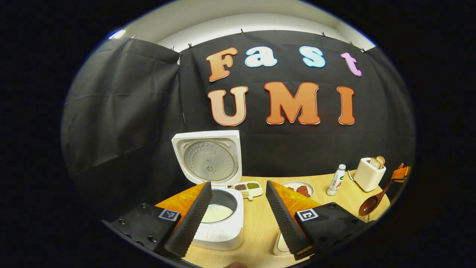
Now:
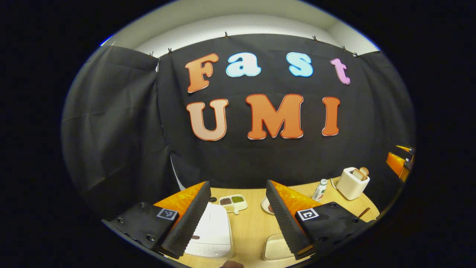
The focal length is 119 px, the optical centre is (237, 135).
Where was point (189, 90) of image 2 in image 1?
[211, 79]
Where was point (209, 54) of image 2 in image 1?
[228, 48]
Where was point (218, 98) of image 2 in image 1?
[238, 86]
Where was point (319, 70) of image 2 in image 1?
[331, 62]
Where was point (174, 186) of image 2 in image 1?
hidden
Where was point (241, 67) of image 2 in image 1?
[258, 58]
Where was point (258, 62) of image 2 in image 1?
[274, 54]
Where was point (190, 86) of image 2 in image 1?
[211, 75]
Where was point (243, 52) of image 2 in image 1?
[259, 46]
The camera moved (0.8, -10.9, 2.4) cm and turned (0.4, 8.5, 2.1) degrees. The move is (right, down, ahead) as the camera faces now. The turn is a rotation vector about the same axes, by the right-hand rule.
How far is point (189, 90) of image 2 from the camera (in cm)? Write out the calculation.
In image 1: (211, 79)
Lens distortion: too large to triangulate
Estimated depth: about 79.6 cm
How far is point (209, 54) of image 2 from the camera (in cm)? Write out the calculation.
In image 1: (228, 48)
Lens distortion: too large to triangulate
Estimated depth: about 69.7 cm
